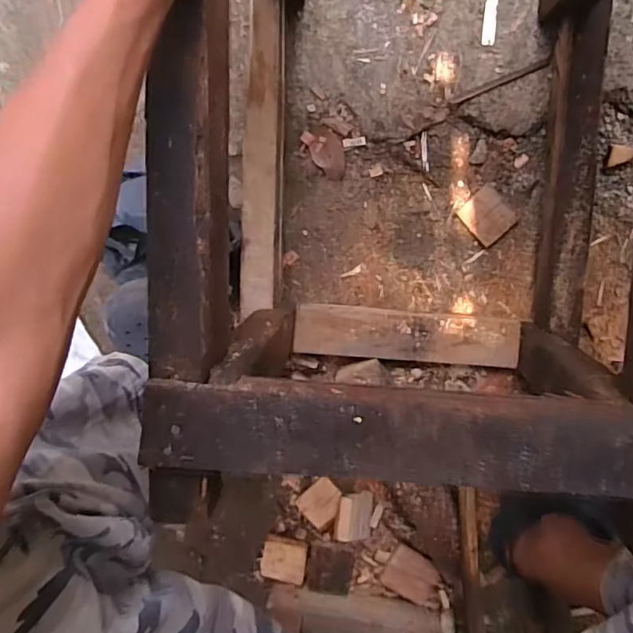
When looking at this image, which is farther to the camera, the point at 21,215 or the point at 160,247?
the point at 160,247

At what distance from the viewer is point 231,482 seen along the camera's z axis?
2.787 ft

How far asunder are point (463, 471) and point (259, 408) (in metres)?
0.153

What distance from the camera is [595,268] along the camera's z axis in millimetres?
688

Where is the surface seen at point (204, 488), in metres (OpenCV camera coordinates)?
(-0.083, 0.128, 0.433)

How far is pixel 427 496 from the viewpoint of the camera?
0.744 m

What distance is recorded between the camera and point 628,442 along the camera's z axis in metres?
0.373

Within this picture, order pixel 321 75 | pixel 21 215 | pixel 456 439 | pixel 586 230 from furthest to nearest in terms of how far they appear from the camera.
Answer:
pixel 321 75 > pixel 586 230 > pixel 456 439 > pixel 21 215

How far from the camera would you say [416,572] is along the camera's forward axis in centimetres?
80.1

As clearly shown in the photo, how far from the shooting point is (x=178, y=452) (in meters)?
0.407

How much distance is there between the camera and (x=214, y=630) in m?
0.471

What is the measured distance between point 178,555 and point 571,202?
76.2 cm

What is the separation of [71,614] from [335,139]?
1.819 feet

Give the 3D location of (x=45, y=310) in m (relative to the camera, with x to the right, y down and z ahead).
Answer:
(-0.123, -0.004, 0.257)

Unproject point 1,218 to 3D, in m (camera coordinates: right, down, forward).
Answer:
(-0.138, -0.044, 0.245)

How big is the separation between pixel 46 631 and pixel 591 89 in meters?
0.673

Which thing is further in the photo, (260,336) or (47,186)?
(260,336)

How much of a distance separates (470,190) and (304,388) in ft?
1.401

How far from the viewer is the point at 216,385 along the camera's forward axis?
0.403 metres

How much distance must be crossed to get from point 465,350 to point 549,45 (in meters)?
0.400

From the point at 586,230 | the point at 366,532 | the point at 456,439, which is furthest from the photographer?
the point at 366,532

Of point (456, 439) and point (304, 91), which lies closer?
point (456, 439)

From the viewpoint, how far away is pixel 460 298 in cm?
73.1
